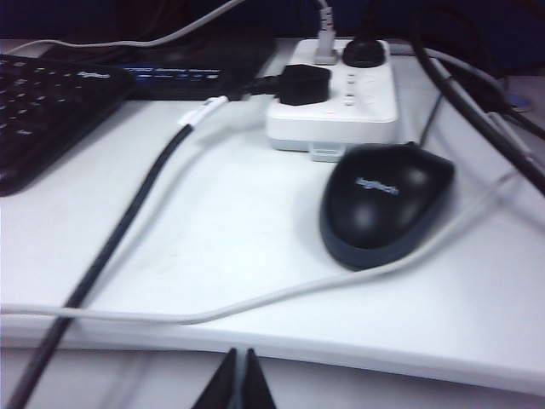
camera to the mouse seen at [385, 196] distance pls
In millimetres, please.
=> Approximately 197 millimetres.
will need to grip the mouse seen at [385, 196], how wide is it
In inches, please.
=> roughly 2.3 inches
